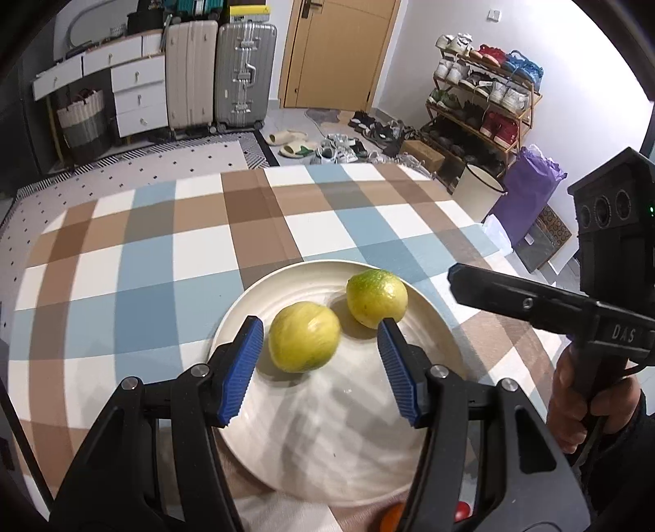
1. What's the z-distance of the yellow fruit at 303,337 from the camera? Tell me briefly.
I'd say 169 millimetres.
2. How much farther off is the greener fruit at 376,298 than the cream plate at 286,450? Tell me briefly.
I'd say 60 millimetres.
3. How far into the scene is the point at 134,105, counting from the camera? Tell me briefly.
Its depth is about 1169 millimetres.
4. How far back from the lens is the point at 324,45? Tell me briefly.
It's about 1981 millimetres away.
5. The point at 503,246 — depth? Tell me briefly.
That's 1267 millimetres.
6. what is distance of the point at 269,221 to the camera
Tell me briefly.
I'd estimate 332 millimetres.
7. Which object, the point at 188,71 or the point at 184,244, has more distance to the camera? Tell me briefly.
The point at 188,71 is further.
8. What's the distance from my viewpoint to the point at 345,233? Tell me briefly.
It's 345 millimetres away.
